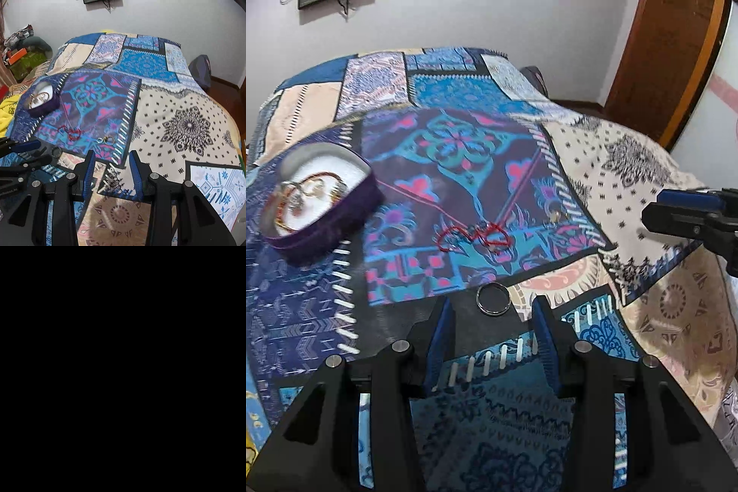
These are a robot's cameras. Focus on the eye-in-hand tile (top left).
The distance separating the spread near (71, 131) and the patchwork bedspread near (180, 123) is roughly 20.7 centimeters.
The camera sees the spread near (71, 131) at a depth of 21.7 centimeters.
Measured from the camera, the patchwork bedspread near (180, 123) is 18.4 centimeters away.
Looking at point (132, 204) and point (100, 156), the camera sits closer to point (132, 204).
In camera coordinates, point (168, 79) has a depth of 39.8 centimeters.
